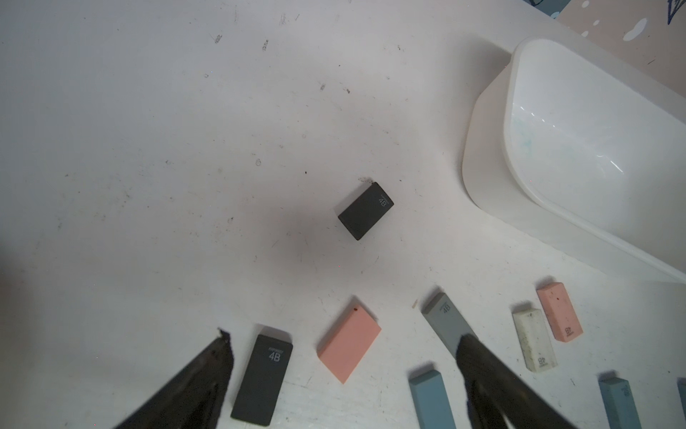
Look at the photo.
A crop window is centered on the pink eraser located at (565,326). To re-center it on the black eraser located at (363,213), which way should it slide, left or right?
Left.
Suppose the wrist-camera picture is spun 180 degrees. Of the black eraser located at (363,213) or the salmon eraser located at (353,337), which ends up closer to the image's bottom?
The black eraser.
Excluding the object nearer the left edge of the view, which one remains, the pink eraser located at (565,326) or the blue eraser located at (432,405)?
The pink eraser.
